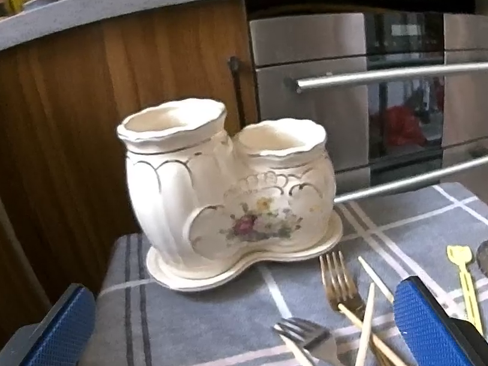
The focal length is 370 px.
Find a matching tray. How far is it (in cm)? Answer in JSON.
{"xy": [245, 266], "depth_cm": 31.6}
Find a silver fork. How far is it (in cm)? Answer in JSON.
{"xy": [308, 338], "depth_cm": 26.0}
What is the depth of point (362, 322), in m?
0.258
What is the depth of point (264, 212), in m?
0.296
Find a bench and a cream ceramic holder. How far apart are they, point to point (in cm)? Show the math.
Bench: pixel (197, 362), depth: about 25.2 cm
Cream ceramic holder: pixel (227, 182), depth: about 27.7 cm
Difference across the image: about 13.6 cm
Depth difference = 27.7 - 25.2 = 2.5 cm
Distance = sqrt(difference across the image^2 + depth difference^2) = sqrt(13.6^2 + 2.5^2) = 13.8 cm
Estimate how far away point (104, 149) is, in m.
0.559
